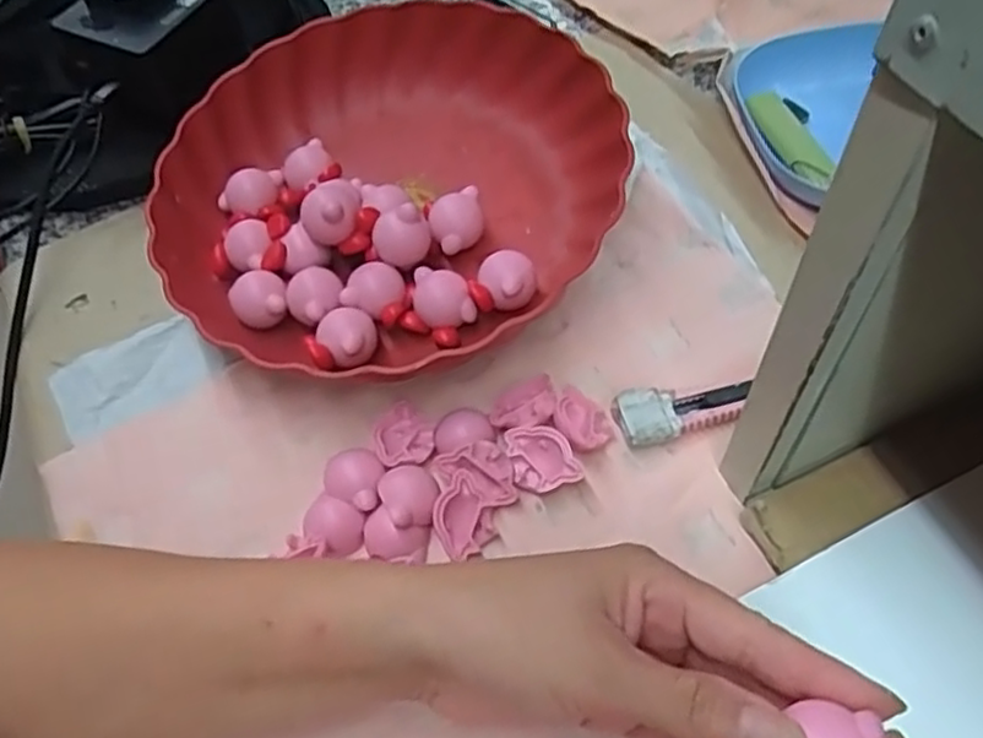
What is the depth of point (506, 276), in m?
0.383
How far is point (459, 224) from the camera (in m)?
0.407
